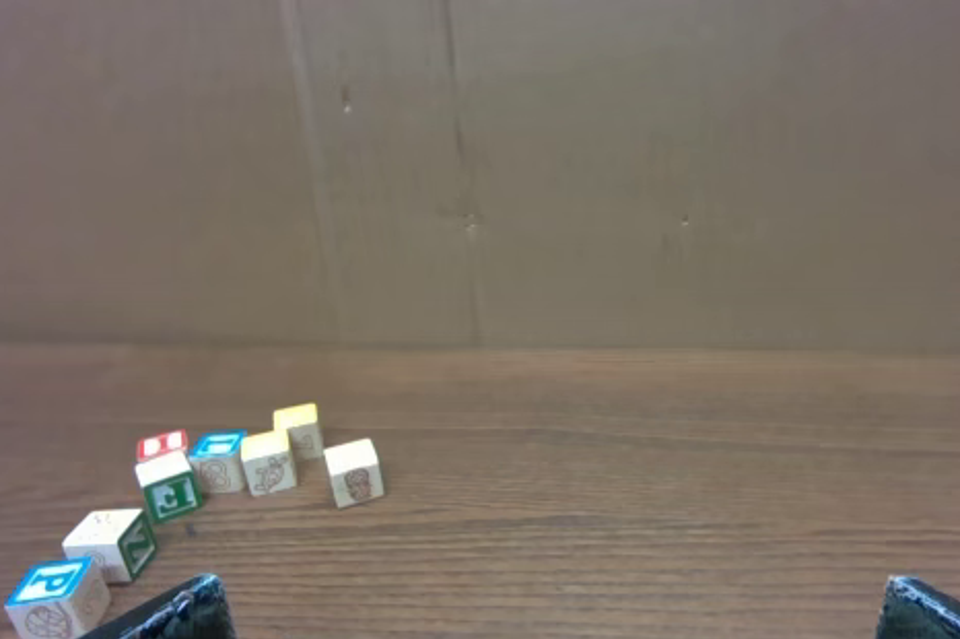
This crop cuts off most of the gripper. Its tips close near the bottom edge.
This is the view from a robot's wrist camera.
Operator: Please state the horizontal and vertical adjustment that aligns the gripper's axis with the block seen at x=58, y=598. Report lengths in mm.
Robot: left: 244 mm; down: 168 mm
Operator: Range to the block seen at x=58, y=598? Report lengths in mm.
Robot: 327 mm
